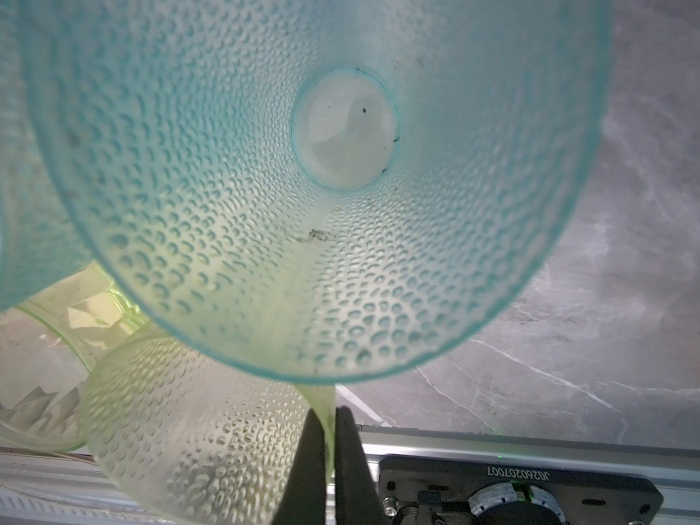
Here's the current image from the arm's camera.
<question>please estimate depth for the surface at column 379, row 450
Roughly is fine.</question>
<answer>23 centimeters</answer>
<question>Guess how far the black base plate located at column 607, row 486 is from the lens. Roughly is fine.</question>
<answer>23 centimeters</answer>
<question>what depth is the surface at column 610, row 162 at
Roughly is fine.</question>
<answer>15 centimeters</answer>
<question>depth of the surface at column 620, row 466
Roughly is fine.</question>
<answer>23 centimeters</answer>
<question>camera to the surface at column 671, row 489 distance pls
Roughly is fine.</question>
<answer>23 centimeters</answer>
<question>What is the depth value of the surface at column 78, row 505? Roughly is fine.</question>
<answer>28 centimeters</answer>
<question>What's the depth to the surface at column 520, row 413? Roughly is fine.</question>
<answer>21 centimeters</answer>
<question>The surface at column 654, row 474 is how far from the camera? Roughly is fine.</question>
<answer>23 centimeters</answer>
